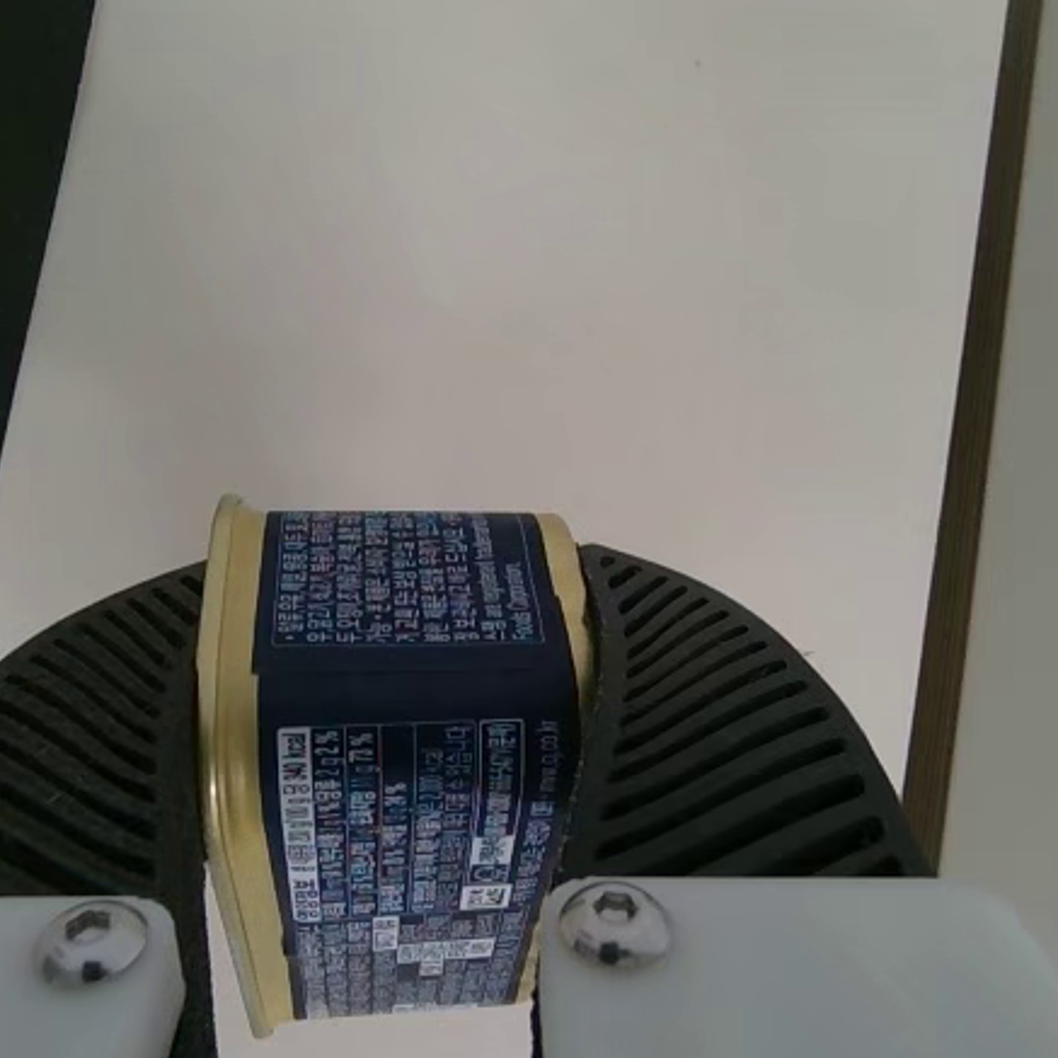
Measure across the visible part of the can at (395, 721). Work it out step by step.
Actual span ≈ 6.5 cm
Opposite edges: (395, 512), (395, 1010)
Span in pixels = 1010 − 512 = 498 px
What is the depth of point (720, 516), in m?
0.296
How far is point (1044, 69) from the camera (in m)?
0.343
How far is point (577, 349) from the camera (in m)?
0.277
